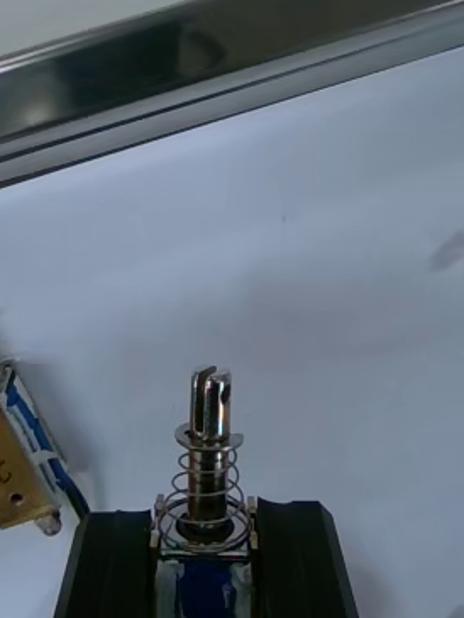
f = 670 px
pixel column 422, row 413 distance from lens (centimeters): 16.9
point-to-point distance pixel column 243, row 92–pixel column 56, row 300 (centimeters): 5.8
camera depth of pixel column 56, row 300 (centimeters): 14.1
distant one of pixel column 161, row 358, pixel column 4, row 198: pixel column 161, row 358
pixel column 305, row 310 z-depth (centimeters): 15.2
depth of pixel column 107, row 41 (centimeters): 9.3
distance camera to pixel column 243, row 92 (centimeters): 12.7
